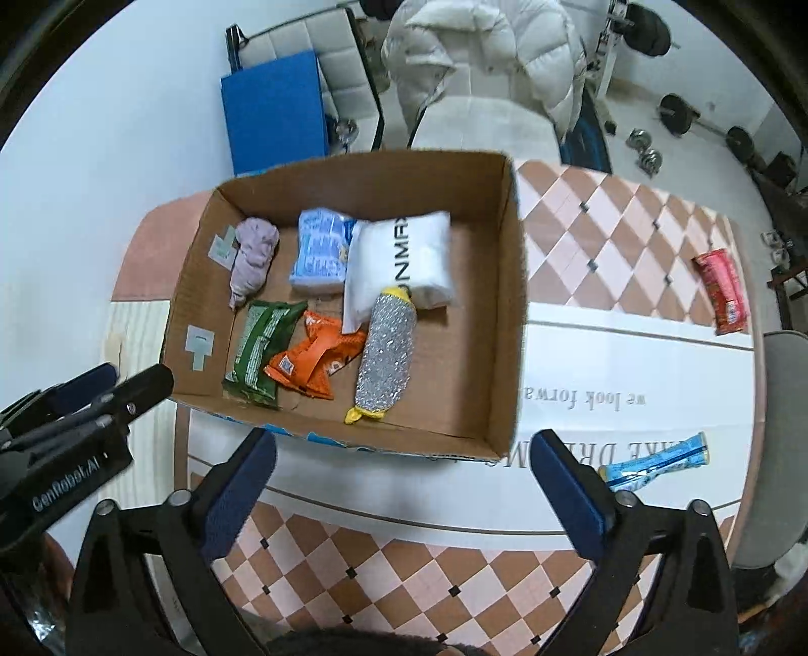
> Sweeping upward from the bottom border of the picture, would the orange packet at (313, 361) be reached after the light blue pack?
no
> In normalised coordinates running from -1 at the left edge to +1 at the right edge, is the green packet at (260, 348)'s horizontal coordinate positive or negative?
negative
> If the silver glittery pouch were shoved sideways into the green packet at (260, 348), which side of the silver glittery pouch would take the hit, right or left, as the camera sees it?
left
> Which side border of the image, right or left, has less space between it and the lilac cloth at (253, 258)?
left
